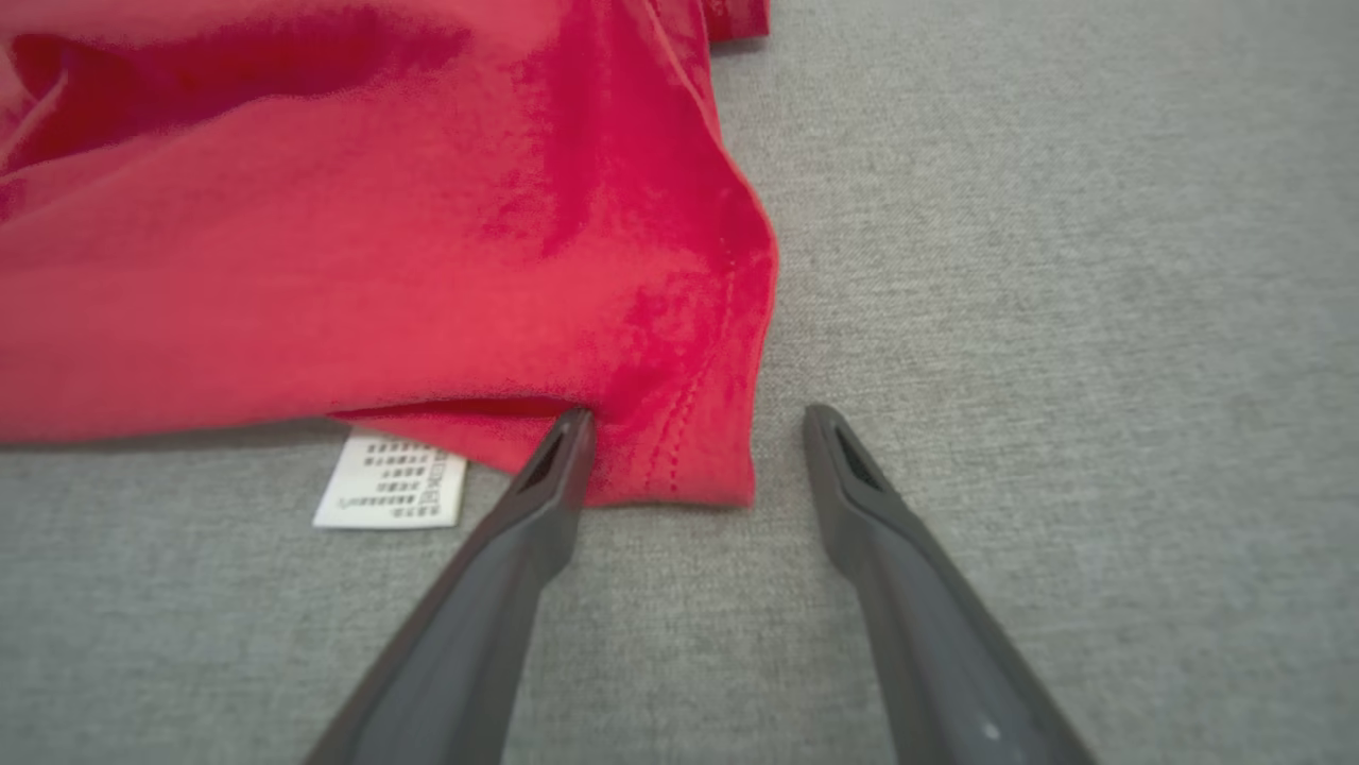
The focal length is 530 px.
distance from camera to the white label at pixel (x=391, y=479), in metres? About 0.101 metres
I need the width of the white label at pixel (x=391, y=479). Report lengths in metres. About 0.018 metres
